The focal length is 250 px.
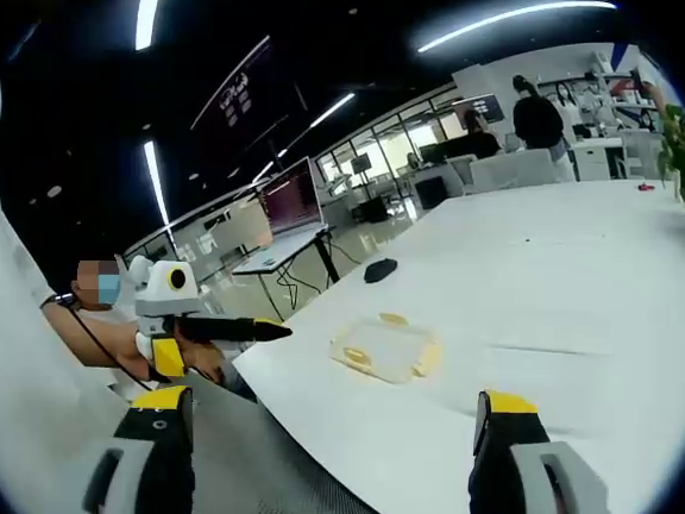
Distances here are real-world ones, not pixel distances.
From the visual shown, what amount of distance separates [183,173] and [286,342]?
4.284 metres

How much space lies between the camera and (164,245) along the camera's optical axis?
4958 mm

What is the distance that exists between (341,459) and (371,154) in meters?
6.170

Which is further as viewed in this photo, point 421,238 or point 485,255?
point 421,238

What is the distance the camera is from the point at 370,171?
5794 millimetres

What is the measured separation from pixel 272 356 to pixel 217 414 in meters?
0.246

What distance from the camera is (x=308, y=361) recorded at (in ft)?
1.410

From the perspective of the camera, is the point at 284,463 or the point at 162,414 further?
the point at 284,463

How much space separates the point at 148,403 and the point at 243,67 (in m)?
0.956

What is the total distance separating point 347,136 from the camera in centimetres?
560.3

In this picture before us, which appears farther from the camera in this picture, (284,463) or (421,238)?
(421,238)

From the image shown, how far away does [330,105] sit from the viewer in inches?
169.45

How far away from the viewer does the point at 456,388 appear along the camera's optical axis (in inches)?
9.85

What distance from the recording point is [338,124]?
5487 millimetres

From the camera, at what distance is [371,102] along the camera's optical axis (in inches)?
200.19

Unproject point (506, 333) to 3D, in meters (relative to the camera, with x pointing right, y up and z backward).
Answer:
(0.233, -0.104, -0.288)

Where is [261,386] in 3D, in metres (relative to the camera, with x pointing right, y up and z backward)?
(-0.150, -0.239, -0.403)

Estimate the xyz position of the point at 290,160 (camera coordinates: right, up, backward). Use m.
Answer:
(-1.287, 2.483, -5.947)

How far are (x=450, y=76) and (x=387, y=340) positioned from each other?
229.64 inches

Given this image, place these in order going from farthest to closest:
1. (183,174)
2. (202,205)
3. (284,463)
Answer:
(202,205) > (183,174) > (284,463)

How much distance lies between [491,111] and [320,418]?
3.375m

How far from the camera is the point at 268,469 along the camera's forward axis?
0.641ft

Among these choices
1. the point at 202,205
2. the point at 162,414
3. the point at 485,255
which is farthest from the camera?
the point at 202,205
